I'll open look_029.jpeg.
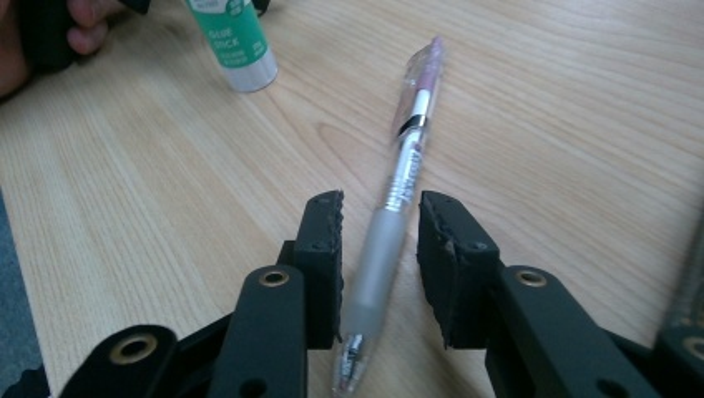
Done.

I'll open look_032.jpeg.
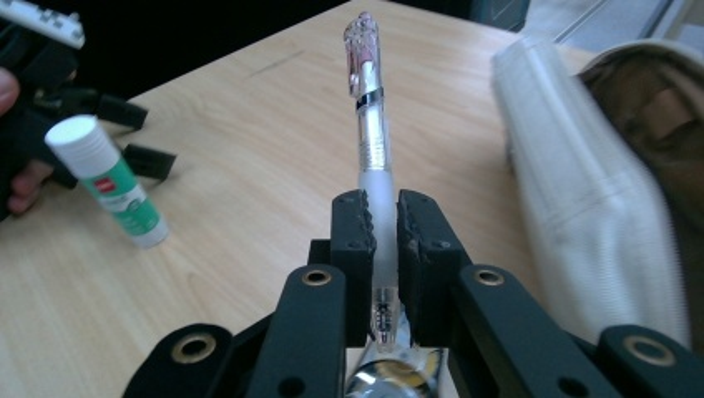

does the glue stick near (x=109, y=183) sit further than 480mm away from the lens nope
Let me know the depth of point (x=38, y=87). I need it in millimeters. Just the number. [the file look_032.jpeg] 241
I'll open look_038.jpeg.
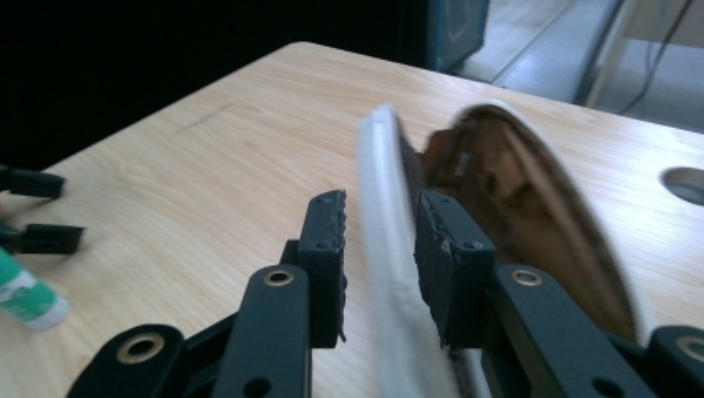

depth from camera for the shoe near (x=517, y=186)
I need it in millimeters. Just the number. 196
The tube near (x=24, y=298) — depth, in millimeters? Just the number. 237
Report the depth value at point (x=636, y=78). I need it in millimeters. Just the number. 1490
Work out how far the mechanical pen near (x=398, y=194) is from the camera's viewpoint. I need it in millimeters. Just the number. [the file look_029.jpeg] 108
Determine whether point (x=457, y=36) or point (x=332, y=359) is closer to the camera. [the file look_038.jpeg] point (x=332, y=359)
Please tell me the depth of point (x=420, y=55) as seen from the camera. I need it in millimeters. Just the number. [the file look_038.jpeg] 1403
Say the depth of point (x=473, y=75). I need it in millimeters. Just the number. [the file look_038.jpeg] 1748
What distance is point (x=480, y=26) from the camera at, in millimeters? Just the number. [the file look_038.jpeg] 1740
